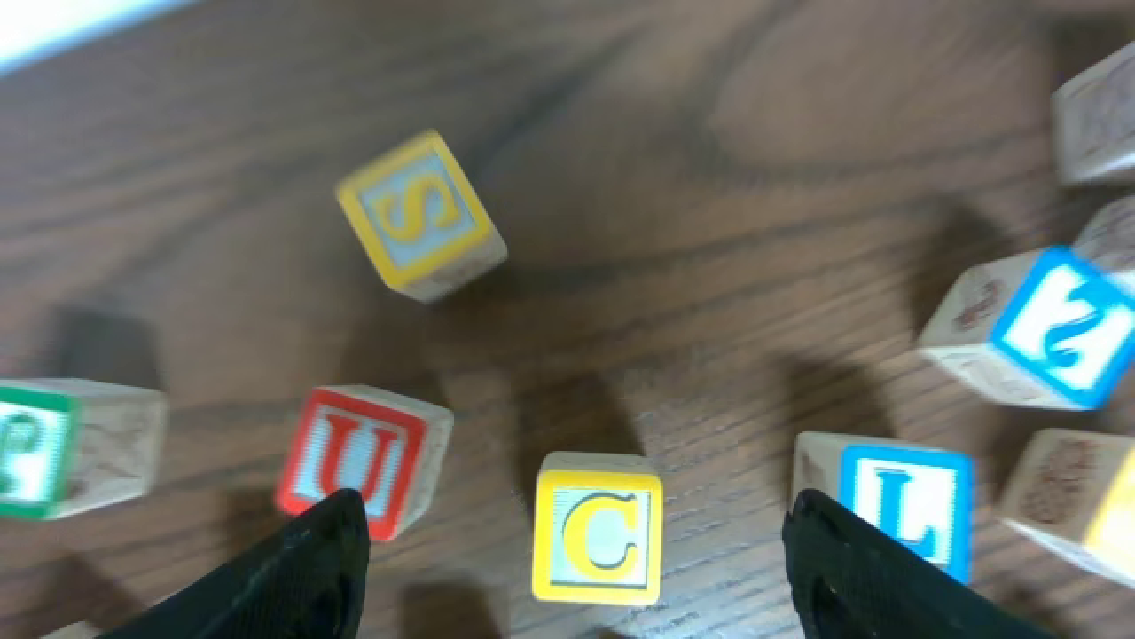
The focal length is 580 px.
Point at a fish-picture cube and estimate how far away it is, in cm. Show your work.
Location: (1031, 329)
Opposite edges: (991, 400), (1084, 260)
Size in pixels = sqrt((1084 - 991)^2 + (400 - 260)^2) = 168 px
True size ≈ 4.3 cm
Depth = focal length * true size / size in pixels = 580 * 4.3 / 168 = 14.8 cm
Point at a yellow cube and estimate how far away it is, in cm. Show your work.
Location: (596, 544)
Opposite edges: (534, 525), (660, 531)
Size in pixels = sqrt((660 - 534)^2 + (531 - 525)^2) = 126 px
True size ≈ 2.9 cm
Depth = focal length * true size / size in pixels = 580 * 2.9 / 126 = 13.3 cm
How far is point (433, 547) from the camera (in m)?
0.163
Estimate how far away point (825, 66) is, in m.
0.175
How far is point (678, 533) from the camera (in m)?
0.163
